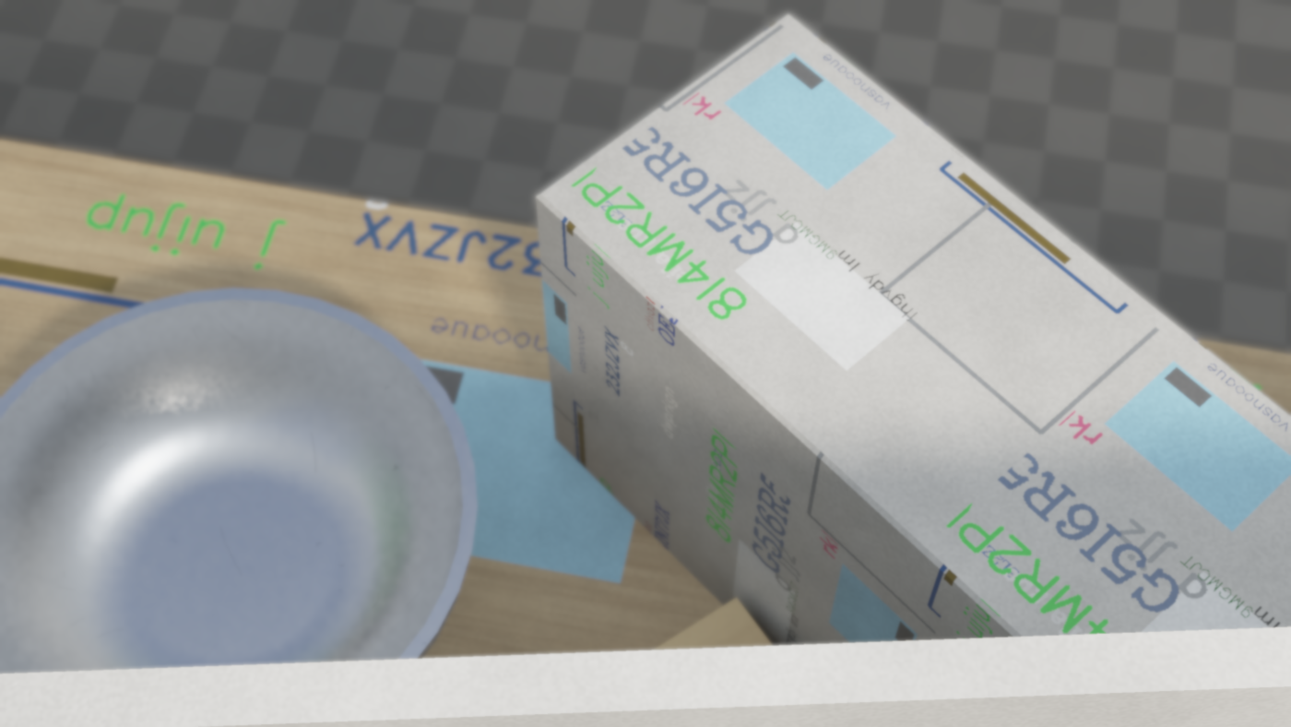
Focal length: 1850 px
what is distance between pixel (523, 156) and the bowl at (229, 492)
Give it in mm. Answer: Approx. 1093 mm.
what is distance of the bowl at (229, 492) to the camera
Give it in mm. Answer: Approx. 413 mm.
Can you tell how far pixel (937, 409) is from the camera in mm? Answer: Approx. 318 mm.
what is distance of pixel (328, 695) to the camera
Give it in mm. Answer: Approx. 214 mm.
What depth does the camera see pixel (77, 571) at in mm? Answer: Approx. 400 mm.
